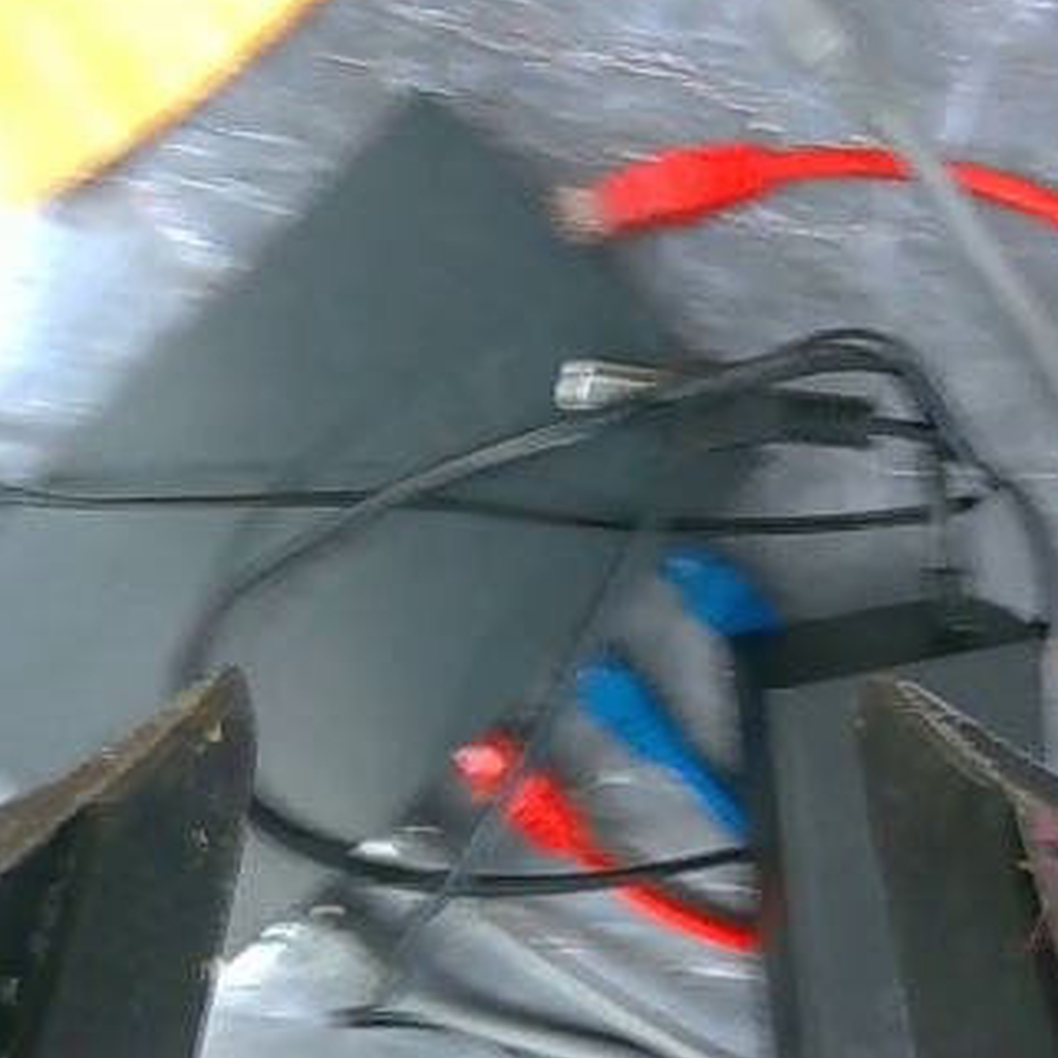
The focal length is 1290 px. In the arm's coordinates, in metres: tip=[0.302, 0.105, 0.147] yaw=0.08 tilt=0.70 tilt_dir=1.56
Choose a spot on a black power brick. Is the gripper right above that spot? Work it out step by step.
Black power brick: pixel (845, 1039)
Spot straight below the gripper: (520, 542)
Error right in the image ≈ 0.062 m
Error up in the image ≈ -0.098 m
Image right, in the arm's axes = (cos(yaw), sin(yaw)) = (cos(0.08), sin(0.08)) = (0.997, 0.080)
Image up, in the arm's axes = (-sin(yaw), cos(yaw)) = (-0.080, 0.997)
Move = error right × image right + error up × image up = 0.062 × (0.997, 0.080) + (-0.098) × (-0.080, 0.997) = (0.070, -0.093) m
New position = tip + move = (0.302, 0.105) + (0.070, -0.093) = (0.372, 0.012) m
Length of the move = √(0.070² + (-0.093)²) = 0.116 m
Lined up (within 0.02 m)? 0.116 ≥ 0.02, so no
